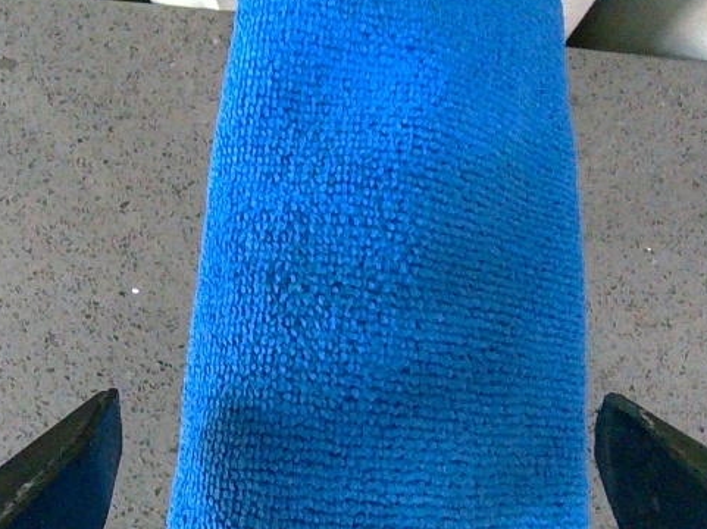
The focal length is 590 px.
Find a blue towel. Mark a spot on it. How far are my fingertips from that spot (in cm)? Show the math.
Where the fingertips would meet: pixel (352, 415), depth ≈ 10.2 cm
Blue towel: pixel (381, 481), depth ≈ 10.0 cm
Ahead = object depth - fingertip depth = 10.0 - 10.2 = -0.2 cm
Right of the fingertips ≈ 0.5 cm
Down from the fingertips ≈ 1.1 cm
Total distance = √(ahead² + right² + down²) = √((-0.2)² + 0.5² + 1.1²) = 1.2 cm
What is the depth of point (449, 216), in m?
0.113
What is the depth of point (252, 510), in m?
0.097
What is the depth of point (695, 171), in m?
0.282
